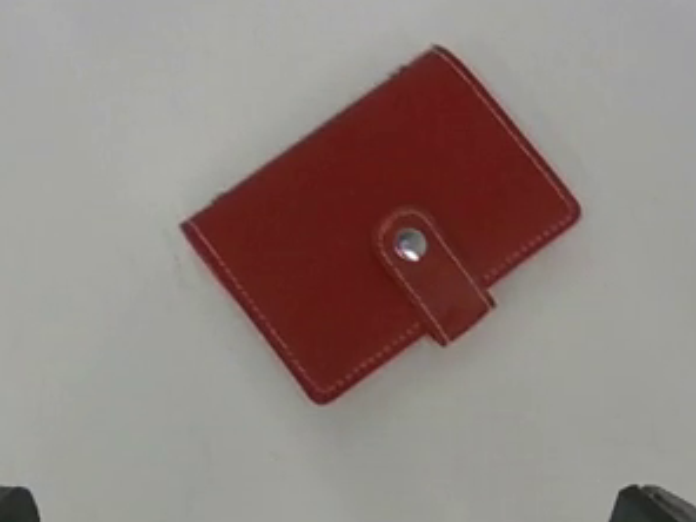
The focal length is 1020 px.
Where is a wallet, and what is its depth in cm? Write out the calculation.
Location: (360, 241)
Endpoints: (257, 328), (519, 132)
Apparent size = √((519 − 257)² + (328 − 132)²) = 327 px
Actual size ≈ 10.4 cm
Distance = focal length × actual size / apparent size = 1020 × 10.4 / 327 = 32.4 cm
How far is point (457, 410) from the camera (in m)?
0.319
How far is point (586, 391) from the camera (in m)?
0.318
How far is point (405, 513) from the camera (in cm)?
31.2
